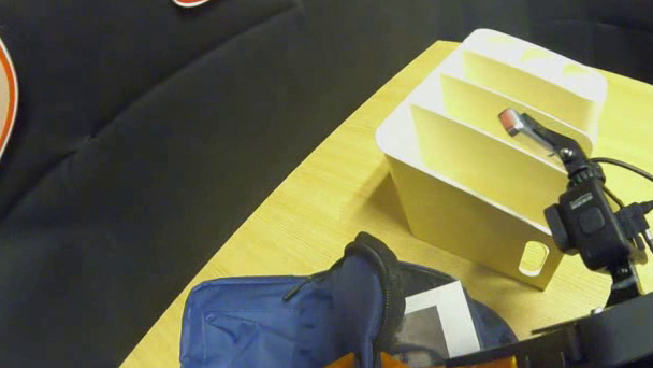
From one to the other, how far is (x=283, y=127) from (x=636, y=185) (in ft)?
1.984

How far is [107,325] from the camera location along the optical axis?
412mm

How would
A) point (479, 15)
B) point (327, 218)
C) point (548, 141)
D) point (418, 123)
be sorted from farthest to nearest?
1. point (479, 15)
2. point (327, 218)
3. point (418, 123)
4. point (548, 141)

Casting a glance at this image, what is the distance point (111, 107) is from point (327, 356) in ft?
1.229

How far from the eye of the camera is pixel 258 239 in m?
0.562

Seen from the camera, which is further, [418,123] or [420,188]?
[418,123]

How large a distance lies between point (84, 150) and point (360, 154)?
457 mm

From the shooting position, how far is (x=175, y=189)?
440 millimetres

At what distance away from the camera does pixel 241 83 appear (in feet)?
1.444

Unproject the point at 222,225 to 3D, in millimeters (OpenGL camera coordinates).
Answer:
(-174, -75, -552)

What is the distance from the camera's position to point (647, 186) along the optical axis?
0.385 m

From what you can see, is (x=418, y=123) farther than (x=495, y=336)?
Yes

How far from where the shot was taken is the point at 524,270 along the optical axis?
1.173 feet

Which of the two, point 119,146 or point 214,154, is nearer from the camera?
point 119,146

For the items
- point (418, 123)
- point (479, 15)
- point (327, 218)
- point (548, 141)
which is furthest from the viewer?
point (479, 15)

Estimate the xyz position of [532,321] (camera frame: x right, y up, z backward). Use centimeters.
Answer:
(25.1, -18.5, -33.3)

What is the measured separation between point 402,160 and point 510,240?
155mm

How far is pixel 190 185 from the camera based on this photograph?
459 mm

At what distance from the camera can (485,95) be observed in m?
0.422

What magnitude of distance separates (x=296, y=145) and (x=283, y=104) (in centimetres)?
10.7

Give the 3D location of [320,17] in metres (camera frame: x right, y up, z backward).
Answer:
(-0.015, 0.299, -0.486)

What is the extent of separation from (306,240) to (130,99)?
34.8 centimetres

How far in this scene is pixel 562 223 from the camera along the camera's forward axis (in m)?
0.197
